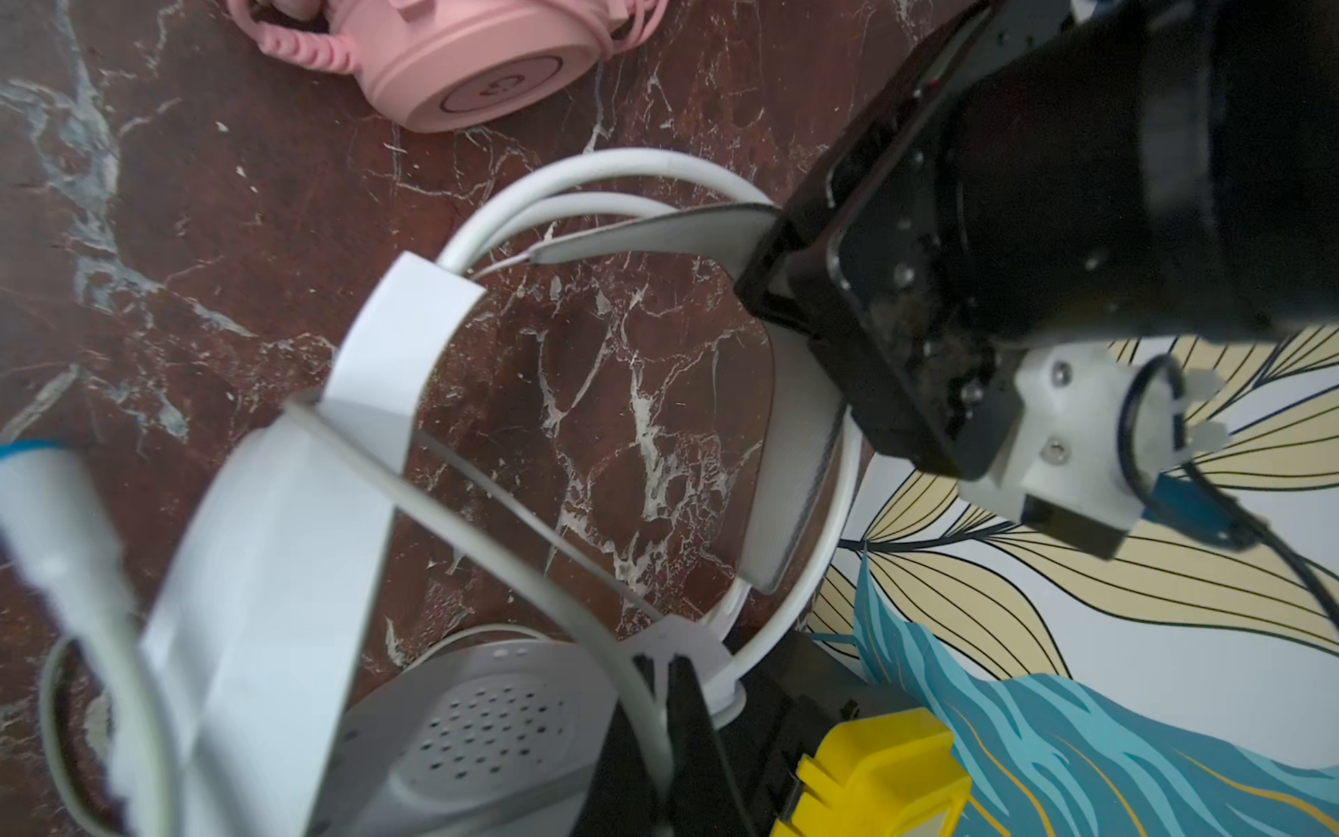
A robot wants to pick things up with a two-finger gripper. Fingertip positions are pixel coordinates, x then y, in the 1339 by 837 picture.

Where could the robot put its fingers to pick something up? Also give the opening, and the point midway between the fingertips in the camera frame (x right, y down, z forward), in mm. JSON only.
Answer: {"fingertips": [[525, 571], [581, 504]], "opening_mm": 53, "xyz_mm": [-69, 80, 314]}

